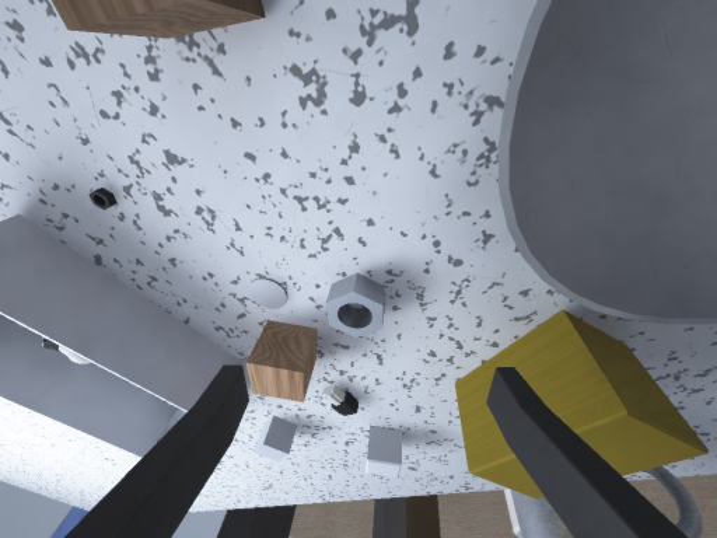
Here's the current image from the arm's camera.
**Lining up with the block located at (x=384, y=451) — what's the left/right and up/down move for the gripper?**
Right by 1.9 cm, down by 15.4 cm

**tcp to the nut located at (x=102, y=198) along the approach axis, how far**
Around 6.0 cm

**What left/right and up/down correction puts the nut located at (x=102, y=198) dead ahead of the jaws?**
Left by 14.0 cm, up by 7.0 cm

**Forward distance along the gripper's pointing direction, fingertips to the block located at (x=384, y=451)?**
Around 7.2 cm

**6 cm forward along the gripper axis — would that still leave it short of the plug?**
Yes

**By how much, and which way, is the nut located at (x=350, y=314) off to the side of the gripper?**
Left by 0.9 cm

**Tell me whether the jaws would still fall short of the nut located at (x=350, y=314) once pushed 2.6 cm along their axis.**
Yes

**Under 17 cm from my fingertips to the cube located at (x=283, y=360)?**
Yes

